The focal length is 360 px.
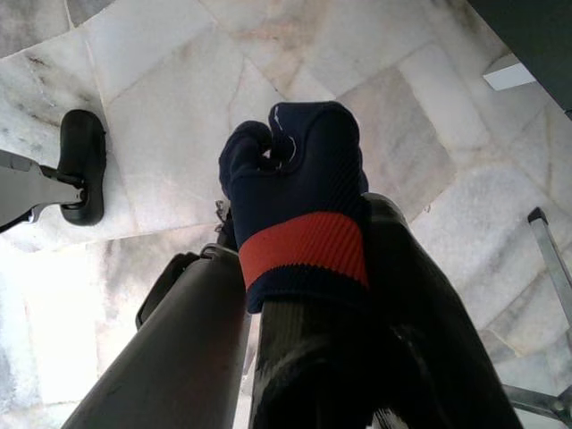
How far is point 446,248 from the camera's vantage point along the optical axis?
0.696 metres

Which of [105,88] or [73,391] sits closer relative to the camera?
[105,88]

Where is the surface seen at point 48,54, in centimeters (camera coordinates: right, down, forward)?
(-38.6, -25.5, 58.4)

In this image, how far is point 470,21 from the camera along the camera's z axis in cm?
60.8

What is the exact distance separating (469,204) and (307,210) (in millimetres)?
698

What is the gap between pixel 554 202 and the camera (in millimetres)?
681

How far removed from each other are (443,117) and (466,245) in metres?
0.248

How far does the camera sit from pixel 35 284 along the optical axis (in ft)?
2.183

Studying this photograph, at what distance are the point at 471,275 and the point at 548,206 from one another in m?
0.191

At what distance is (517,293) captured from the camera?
0.718 meters

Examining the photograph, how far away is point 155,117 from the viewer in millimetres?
610

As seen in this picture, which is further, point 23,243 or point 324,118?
point 23,243

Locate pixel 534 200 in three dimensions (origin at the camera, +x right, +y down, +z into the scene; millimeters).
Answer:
(467, -20, 680)

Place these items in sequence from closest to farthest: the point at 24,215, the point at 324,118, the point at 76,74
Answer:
1. the point at 324,118
2. the point at 24,215
3. the point at 76,74

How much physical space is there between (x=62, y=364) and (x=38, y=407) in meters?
0.117

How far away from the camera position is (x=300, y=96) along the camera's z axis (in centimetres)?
61.6

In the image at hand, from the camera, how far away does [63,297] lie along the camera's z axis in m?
0.673
